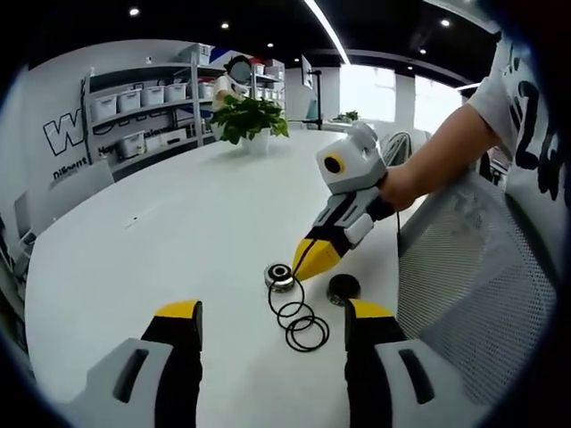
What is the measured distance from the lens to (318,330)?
0.615 ft

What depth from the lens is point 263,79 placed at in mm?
3317

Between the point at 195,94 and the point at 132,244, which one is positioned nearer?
the point at 132,244

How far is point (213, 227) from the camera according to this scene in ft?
1.197

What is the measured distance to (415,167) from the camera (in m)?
0.215

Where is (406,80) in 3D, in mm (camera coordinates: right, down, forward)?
(3425, -3765, 3308)

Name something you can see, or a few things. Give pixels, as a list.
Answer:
- mesh chair [473,294]

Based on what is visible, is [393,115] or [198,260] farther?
[393,115]

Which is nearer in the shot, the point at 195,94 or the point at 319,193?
the point at 319,193

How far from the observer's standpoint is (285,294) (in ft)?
0.764

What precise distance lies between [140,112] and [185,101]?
590mm

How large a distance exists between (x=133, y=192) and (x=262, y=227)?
59.8 centimetres

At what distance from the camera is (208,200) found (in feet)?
1.547

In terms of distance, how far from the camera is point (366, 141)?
194mm

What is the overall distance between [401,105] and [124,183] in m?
5.850

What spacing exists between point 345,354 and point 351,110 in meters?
5.530

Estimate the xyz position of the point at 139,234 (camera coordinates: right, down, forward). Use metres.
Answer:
(-0.327, 0.041, 0.343)

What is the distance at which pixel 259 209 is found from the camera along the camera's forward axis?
0.421m
